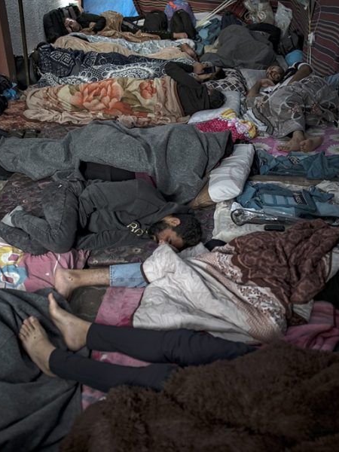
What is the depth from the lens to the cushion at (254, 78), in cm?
494.1
